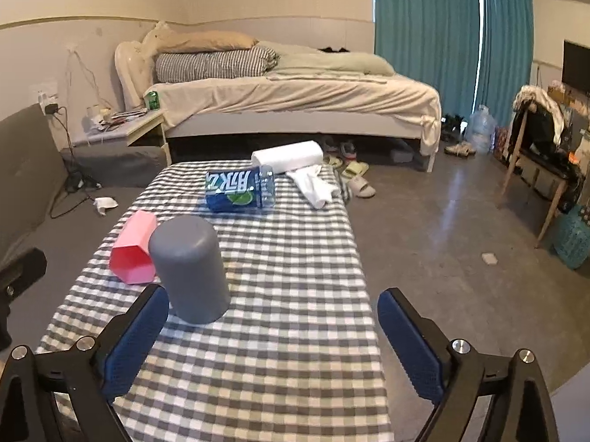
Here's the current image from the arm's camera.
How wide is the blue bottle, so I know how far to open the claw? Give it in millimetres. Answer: Something like 65 millimeters.
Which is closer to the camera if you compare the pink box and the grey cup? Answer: Going with the grey cup.
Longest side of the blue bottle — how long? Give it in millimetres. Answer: It's 108 millimeters long.
